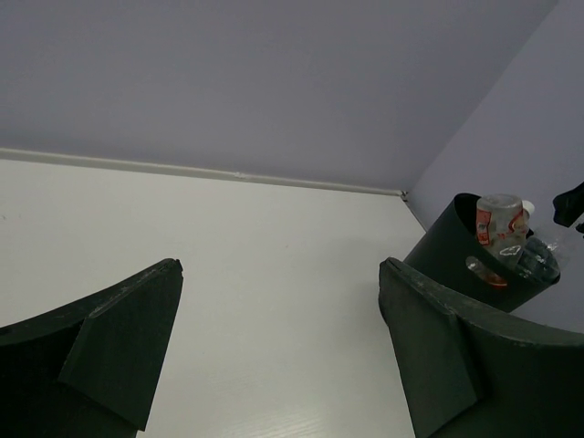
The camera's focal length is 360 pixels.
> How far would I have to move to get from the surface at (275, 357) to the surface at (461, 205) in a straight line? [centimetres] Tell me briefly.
It's about 40.5 centimeters.
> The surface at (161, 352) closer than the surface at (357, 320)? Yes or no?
yes
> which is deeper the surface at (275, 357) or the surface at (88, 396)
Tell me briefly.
I think the surface at (275, 357).
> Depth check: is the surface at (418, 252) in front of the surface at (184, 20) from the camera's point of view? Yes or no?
no
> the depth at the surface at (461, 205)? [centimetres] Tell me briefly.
It's about 62.1 centimeters away.
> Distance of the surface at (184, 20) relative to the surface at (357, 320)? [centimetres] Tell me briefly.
They're about 58.7 centimeters apart.
